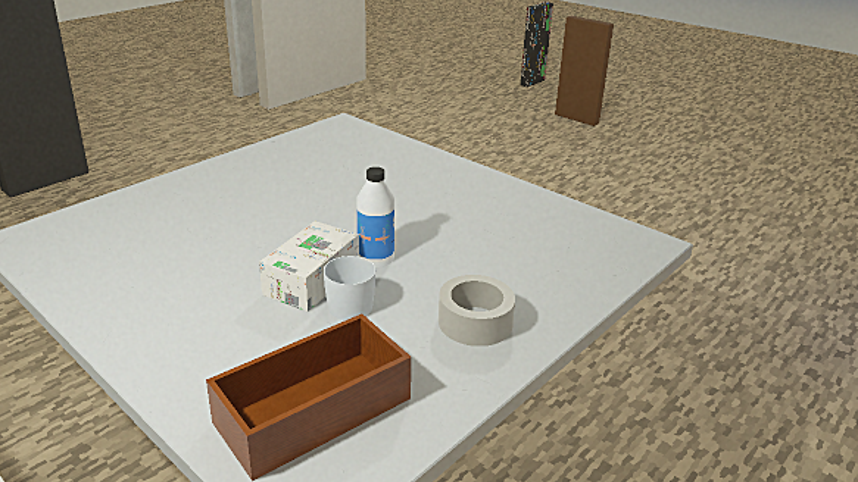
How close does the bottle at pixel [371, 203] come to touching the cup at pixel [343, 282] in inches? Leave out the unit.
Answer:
3
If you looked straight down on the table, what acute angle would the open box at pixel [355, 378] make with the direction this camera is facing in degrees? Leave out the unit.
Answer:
50
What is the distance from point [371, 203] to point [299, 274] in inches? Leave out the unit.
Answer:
7
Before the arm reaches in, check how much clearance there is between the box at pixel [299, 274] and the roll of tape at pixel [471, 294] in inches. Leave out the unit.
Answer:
7
